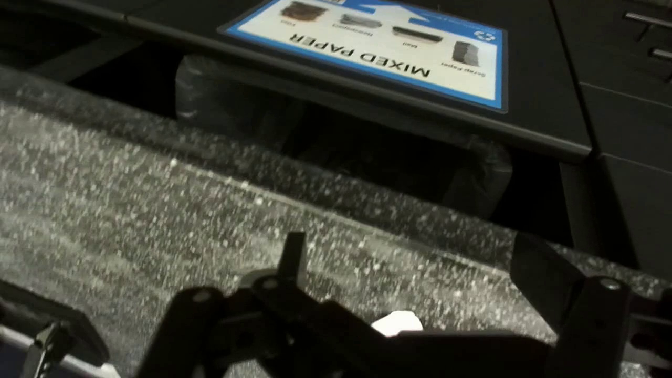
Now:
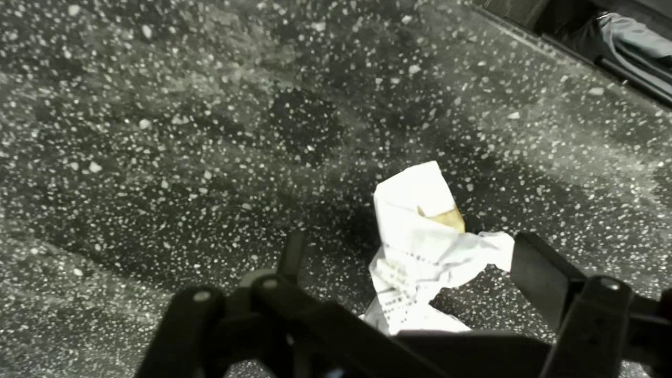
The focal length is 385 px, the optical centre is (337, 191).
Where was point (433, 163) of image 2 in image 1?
[406, 310]
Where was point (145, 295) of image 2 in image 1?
hidden
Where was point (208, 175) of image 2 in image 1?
hidden
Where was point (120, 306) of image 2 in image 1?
hidden
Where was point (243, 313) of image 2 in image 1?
on the gripper
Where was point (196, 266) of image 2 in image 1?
hidden
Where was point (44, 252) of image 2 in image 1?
hidden
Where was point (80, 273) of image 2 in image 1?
hidden
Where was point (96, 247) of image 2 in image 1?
hidden
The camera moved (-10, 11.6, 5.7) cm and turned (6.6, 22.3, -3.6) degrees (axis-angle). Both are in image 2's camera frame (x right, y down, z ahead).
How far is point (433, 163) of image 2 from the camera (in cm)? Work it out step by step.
Same point in image 1: (406, 310)
Lens distortion: small
Corrected for the turn = (406, 310) rotated by (-6.6, -22.3, 3.6) degrees = (244, 362)
Parallax in y = 362 - 163 = 199 px
Pixels from centre = 362 - 191 = 171 px
Depth = (focal length * move down - pixels from centre * move ahead) / parallax = (385 * 11.6 - 171 * 5.7) / 199 = (4466 - 974.7) / 199 = 3491.3 / 199 = 17.5 cm
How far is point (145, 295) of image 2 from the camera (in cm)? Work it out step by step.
Same point in image 1: hidden, so can't triangulate
Depth by eye ~ 22.8 cm
